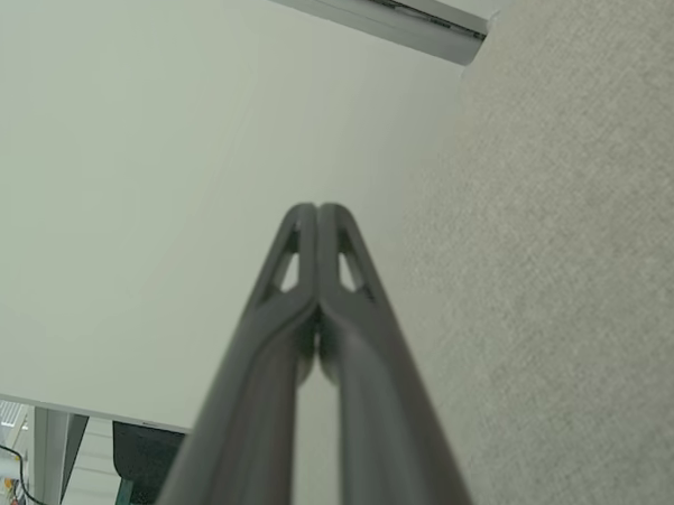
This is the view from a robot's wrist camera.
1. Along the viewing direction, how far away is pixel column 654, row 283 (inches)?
Close to 7.4 inches.
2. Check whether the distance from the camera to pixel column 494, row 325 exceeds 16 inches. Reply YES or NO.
NO
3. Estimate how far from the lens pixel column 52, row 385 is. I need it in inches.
That's 45.4 inches.
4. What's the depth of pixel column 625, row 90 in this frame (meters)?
Somewhere near 0.219 meters.
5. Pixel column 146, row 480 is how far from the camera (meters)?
About 1.859 meters from the camera.
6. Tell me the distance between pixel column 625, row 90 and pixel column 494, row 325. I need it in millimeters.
Straight line: 121 millimeters.
